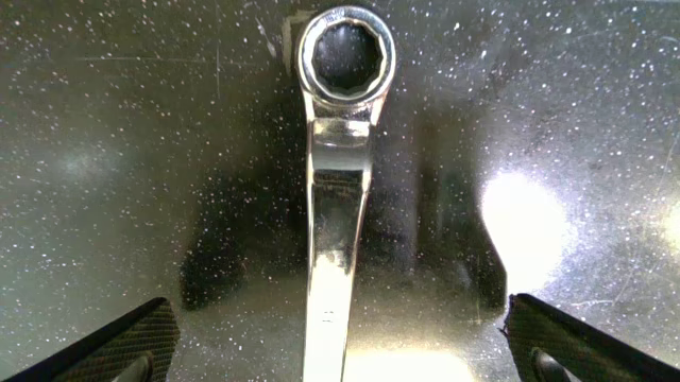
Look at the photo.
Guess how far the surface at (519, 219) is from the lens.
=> 3.7 inches
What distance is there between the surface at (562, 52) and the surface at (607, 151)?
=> 1.1 inches
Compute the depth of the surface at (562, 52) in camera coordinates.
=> 3.3 inches
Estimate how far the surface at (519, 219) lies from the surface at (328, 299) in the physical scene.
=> 2.3 inches
